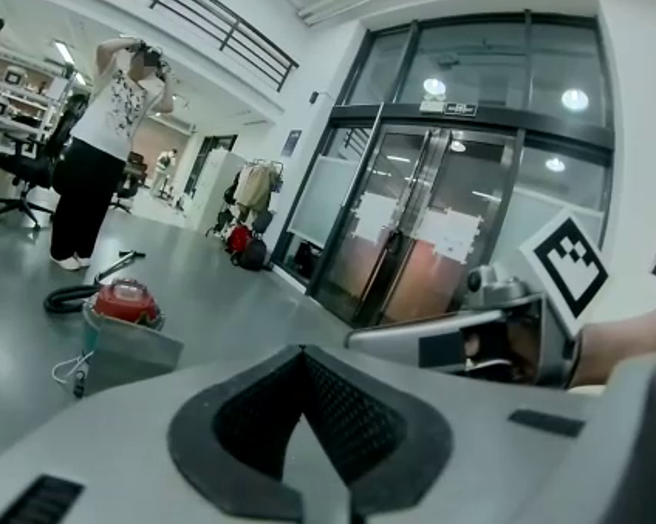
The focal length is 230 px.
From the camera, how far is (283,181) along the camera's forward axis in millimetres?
3297

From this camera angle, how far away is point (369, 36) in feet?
10.057

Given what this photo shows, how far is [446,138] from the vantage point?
2238 millimetres

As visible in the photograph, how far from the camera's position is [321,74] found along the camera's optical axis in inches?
126.16

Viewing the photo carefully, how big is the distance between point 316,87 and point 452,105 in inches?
89.50

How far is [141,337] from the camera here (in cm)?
62.7

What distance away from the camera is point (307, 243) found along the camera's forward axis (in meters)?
3.463

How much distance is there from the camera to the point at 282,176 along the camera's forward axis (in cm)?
332.5

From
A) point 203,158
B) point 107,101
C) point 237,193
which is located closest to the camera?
point 107,101

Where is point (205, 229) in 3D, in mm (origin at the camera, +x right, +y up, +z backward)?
(-2334, 579, -4032)

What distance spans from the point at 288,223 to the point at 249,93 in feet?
7.814

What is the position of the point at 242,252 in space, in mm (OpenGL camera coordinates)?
(-1166, 110, -3044)

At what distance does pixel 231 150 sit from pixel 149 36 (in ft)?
10.604

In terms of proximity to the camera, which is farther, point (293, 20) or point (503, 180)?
point (293, 20)

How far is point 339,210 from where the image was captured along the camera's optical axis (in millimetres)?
2960

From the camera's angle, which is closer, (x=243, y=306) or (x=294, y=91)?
(x=243, y=306)

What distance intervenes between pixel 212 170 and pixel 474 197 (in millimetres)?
4313

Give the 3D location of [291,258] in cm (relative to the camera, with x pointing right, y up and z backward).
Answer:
(-56.4, 4.2, -361.8)

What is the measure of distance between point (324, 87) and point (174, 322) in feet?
12.495

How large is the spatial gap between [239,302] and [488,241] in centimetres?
235.5

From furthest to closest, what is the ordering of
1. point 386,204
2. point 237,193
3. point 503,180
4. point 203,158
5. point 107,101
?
point 203,158, point 237,193, point 386,204, point 503,180, point 107,101

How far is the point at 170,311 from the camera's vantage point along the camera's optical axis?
4.665 ft

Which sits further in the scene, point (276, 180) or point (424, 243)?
point (276, 180)
